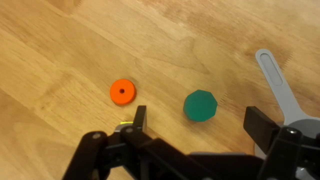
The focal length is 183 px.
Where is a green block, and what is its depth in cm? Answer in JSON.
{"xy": [200, 106], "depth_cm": 22.1}
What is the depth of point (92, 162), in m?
0.087
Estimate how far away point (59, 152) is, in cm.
26.2
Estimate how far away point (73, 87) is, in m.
0.276
